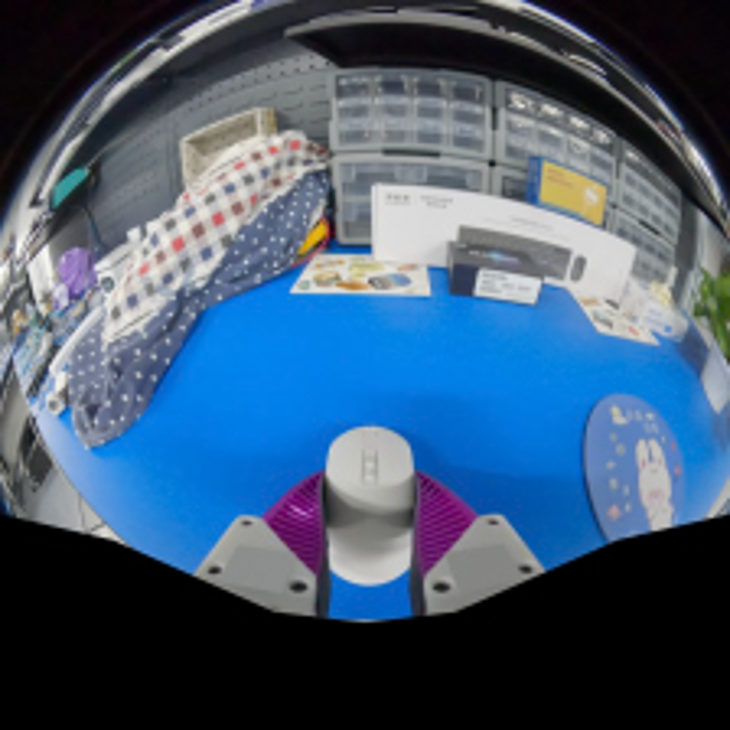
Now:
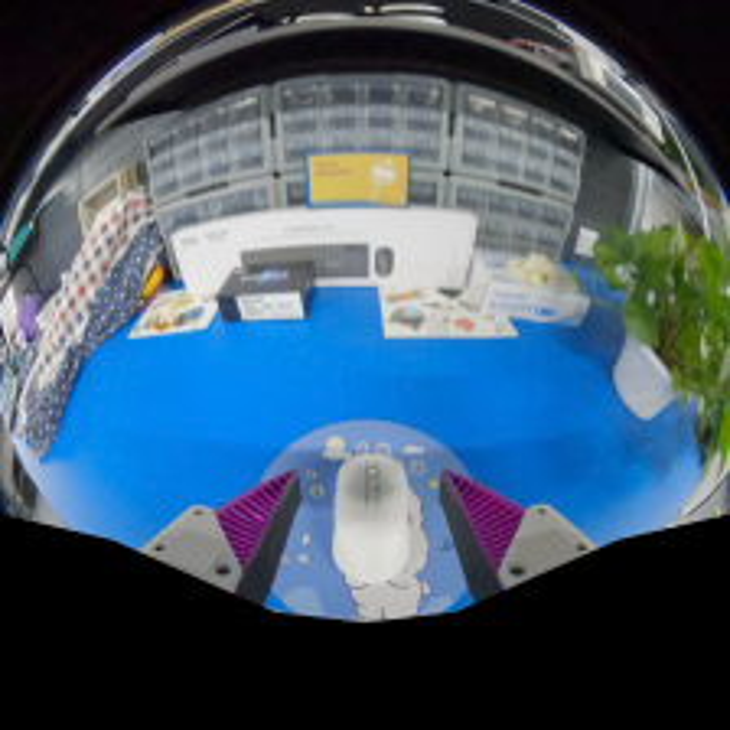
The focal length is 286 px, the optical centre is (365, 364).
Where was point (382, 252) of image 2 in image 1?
[579, 260]
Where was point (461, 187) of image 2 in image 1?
[620, 219]
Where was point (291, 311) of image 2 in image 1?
[527, 295]
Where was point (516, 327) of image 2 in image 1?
[657, 338]
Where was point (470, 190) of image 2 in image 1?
[626, 223]
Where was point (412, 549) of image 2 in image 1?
[664, 484]
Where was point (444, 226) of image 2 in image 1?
[618, 249]
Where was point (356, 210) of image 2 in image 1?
[570, 219]
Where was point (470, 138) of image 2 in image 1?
[627, 182]
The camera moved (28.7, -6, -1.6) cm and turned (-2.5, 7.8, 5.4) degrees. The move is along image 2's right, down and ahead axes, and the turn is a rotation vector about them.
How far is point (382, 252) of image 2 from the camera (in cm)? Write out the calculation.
In image 1: (579, 260)
Lens distortion: too large to triangulate
Depth by eye ≈ 43.6 cm
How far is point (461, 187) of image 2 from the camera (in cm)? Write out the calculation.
In image 1: (620, 219)
Lens distortion: too large to triangulate
Depth by eye ≈ 39.9 cm
